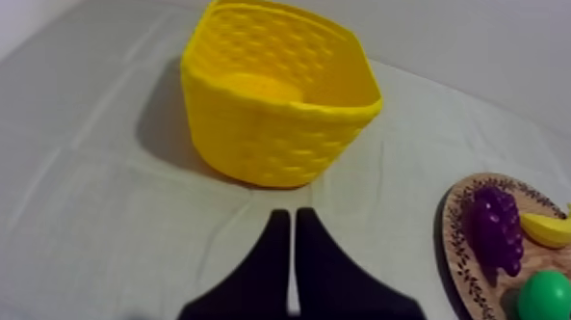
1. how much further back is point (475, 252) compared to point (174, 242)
6.2 cm.
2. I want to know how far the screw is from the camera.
Not in this picture.
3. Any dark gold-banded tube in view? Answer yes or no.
No.
